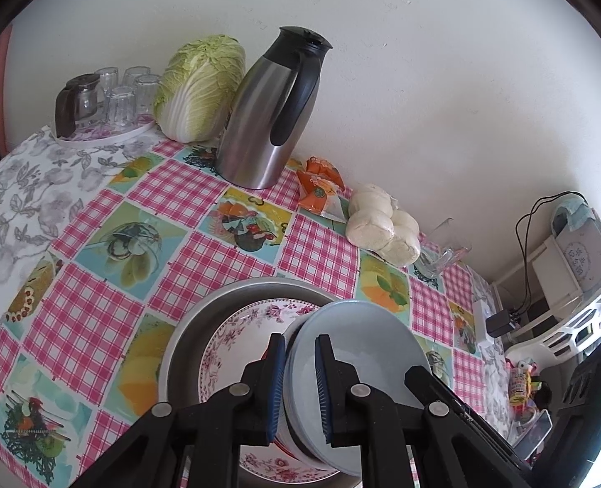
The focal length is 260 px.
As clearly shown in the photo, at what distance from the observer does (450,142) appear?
0.474m

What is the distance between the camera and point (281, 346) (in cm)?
10.6

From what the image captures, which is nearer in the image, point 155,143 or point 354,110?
point 155,143

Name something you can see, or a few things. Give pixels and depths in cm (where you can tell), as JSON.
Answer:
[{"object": "steel thermos", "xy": [269, 114], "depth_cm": 33.3}, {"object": "floral plate", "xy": [232, 347], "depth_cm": 21.7}, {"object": "white rack", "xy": [557, 274]}, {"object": "grey metal basin", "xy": [195, 330], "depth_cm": 19.6}, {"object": "cabbage", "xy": [199, 89], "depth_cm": 32.8}, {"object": "pale blue bowl", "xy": [361, 347], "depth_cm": 16.7}]

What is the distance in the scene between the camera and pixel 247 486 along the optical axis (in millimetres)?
128

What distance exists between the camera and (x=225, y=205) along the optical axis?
0.376 m

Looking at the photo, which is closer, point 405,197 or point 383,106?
point 383,106

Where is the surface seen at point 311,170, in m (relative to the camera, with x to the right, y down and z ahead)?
(0.021, -0.140, 0.474)

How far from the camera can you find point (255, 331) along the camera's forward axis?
0.238 metres

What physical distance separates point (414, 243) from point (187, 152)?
44.1cm

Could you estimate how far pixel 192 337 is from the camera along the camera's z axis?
7.52 inches

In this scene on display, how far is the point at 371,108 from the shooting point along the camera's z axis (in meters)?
0.469

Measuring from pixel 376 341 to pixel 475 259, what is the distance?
0.704 meters

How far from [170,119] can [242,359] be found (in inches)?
15.57

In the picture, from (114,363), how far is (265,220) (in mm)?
288

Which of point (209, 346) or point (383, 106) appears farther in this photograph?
point (383, 106)

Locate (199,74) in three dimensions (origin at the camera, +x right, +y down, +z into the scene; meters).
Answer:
(-0.151, -0.267, 0.309)

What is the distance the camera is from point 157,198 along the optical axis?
0.327 m
